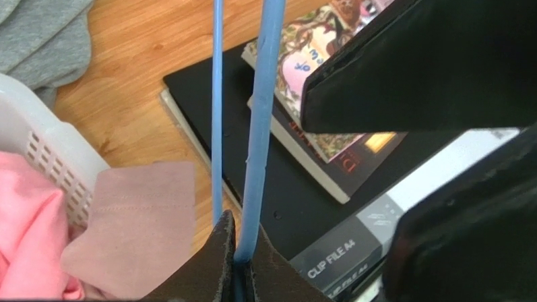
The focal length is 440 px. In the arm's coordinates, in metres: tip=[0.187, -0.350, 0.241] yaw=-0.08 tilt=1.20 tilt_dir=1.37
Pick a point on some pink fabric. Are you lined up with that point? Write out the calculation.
Pink fabric: pixel (129, 250)
Spot straight below the gripper: (154, 271)
Gap right in the image ≈ -0.028 m
Gap up in the image ≈ 0.003 m
Image right, in the arm's axes = (cos(yaw), sin(yaw)) = (cos(-0.08), sin(-0.08)) = (0.997, -0.080)
Image up, in the arm's axes = (-sin(yaw), cos(yaw)) = (0.080, 0.997)
Move = gap right · image right + gap up · image up = -0.028 · (0.997, -0.080) + 0.003 · (0.080, 0.997) = (-0.028, 0.005) m
Goal = tip + move = (0.187, -0.350) + (-0.028, 0.005) = (0.159, -0.345) m
Distance to move = √((-0.028)² + 0.005²) = 0.028 m
Lined up (within 0.02 m)? 0.028 ≥ 0.02, so no
